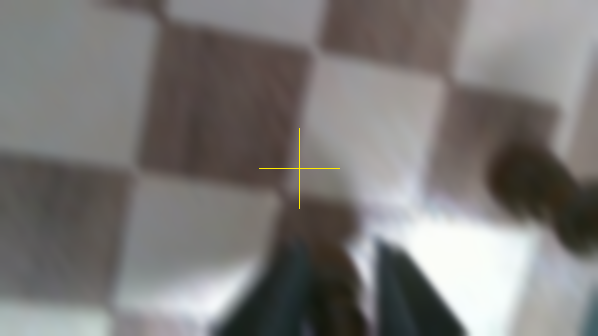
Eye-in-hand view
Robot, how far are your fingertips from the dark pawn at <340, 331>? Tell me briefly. The distance separating the dark pawn at <340, 331> from the fingertips is 13 mm.
